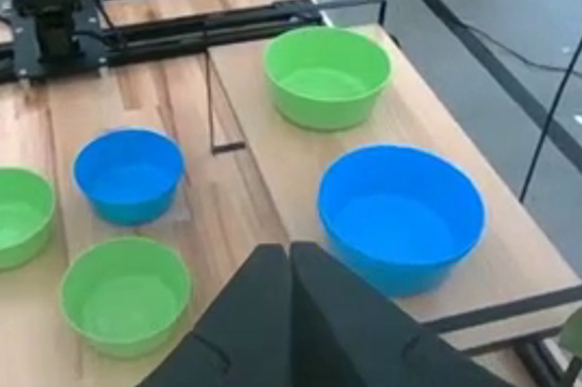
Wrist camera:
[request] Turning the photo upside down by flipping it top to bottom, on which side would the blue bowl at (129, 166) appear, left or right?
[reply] left
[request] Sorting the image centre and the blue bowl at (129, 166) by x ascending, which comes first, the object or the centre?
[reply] the object
